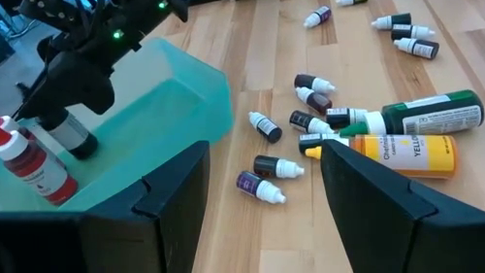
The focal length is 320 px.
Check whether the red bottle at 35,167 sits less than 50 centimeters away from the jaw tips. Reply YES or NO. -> YES
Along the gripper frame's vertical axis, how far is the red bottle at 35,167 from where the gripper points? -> The TCP, moving up or down in the gripper's own frame to center on the red bottle at 35,167, needs to go 11.8 centimeters down.
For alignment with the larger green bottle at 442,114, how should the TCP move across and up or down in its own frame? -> It's 16.8 centimeters to the right and 4.9 centimeters down.
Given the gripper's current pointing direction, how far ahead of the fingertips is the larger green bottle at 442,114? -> Close to 15.7 centimeters.
